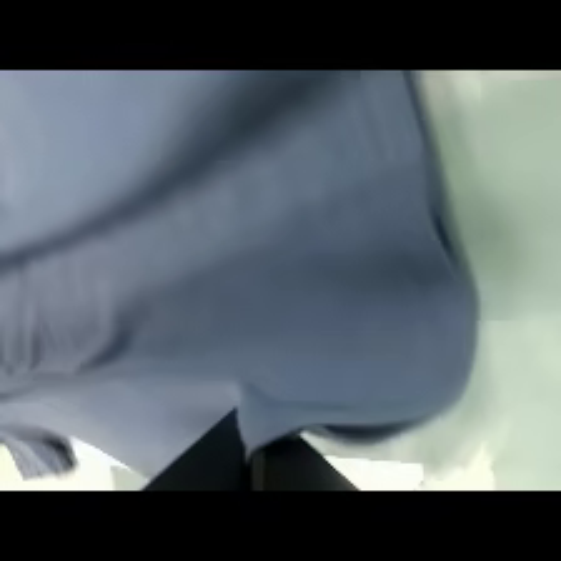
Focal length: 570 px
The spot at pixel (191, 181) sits 10.1 inches from the camera.
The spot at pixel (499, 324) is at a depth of 7.3 inches.
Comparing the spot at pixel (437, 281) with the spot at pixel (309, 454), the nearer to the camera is the spot at pixel (309, 454).
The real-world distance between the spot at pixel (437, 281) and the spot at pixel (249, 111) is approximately 3.7 inches.
